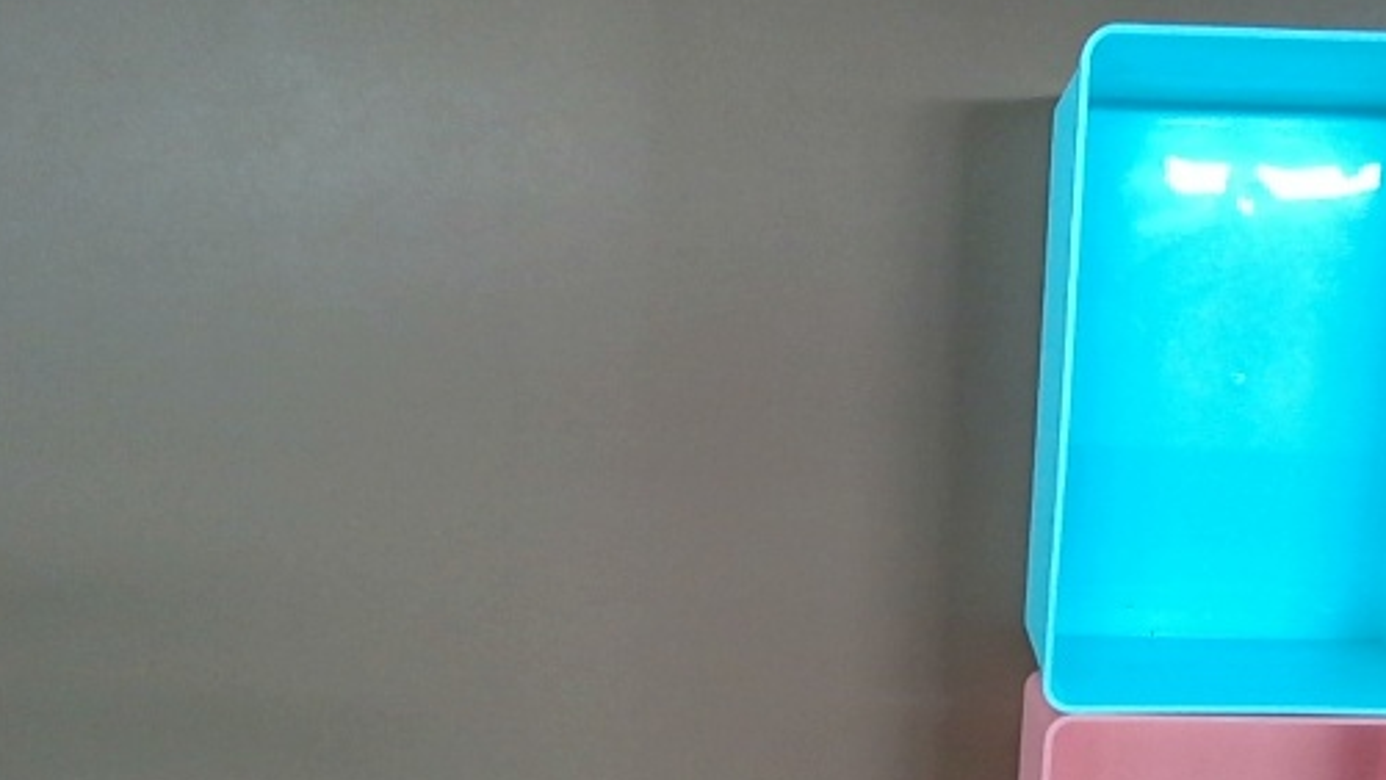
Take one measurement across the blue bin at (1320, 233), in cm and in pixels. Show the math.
Real size ≈ 32.1 cm
Edge pixels: (1298, 711), (1337, 34)
Size in pixels = √((1337 − 1298)² + (711 − 34)²) = 678 px
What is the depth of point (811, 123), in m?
0.568
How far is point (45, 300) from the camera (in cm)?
58.0
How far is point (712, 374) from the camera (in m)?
0.592
